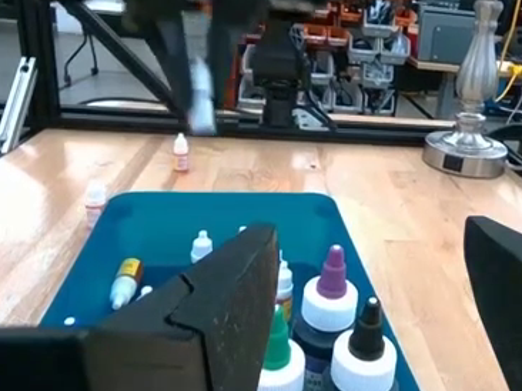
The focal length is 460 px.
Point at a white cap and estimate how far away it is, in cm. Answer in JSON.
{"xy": [362, 378], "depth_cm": 18.9}
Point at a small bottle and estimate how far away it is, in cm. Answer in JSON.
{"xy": [124, 283], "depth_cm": 35.0}
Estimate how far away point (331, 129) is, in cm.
78.1
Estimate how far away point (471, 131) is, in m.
0.705
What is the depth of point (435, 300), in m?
0.396
